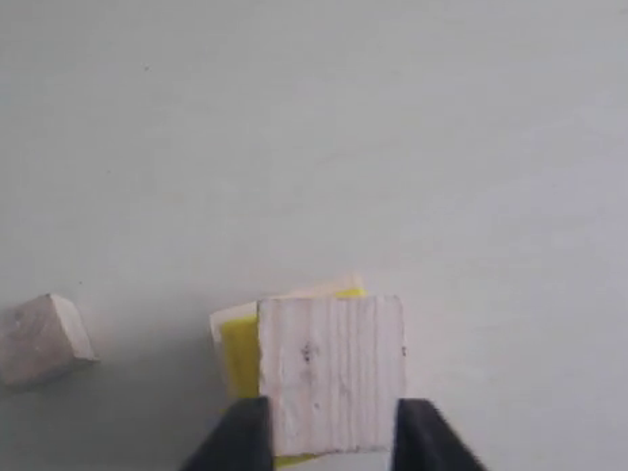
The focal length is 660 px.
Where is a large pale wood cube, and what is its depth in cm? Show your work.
Pixel: (330, 351)
Edges: (330, 297), (334, 450)
Size in pixels = sqrt((334 - 330)^2 + (450 - 297)^2) = 153 px
True size ≈ 4.6 cm
Depth = focal length * true size / size in pixels = 660 * 4.6 / 153 = 19.8 cm
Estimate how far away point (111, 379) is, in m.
0.387
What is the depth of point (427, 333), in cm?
40.7
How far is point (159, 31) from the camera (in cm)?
42.3
